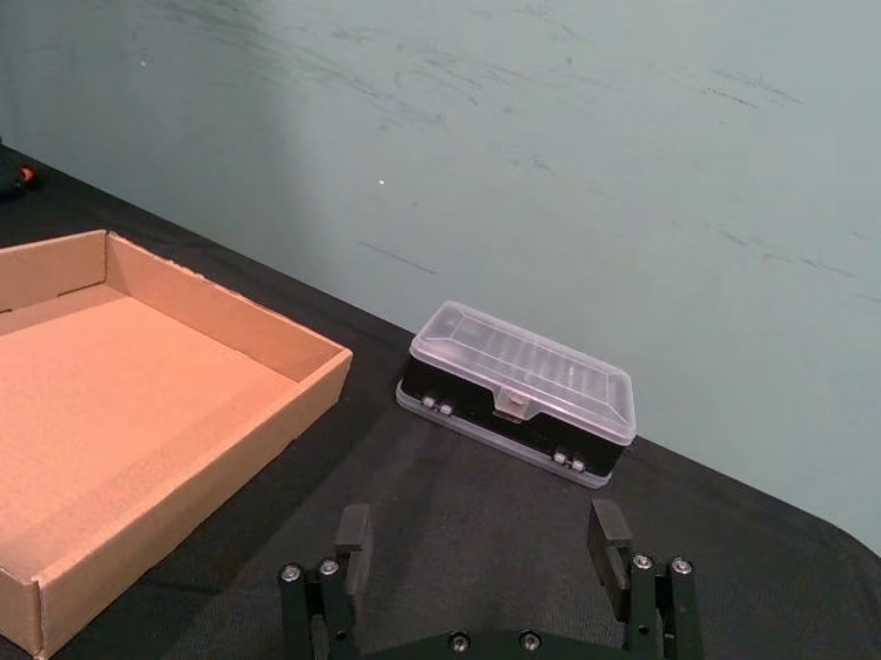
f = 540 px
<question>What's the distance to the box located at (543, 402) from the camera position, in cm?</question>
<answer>34.8 cm from the camera.</answer>
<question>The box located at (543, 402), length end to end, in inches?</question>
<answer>Maybe 6.1 in.</answer>
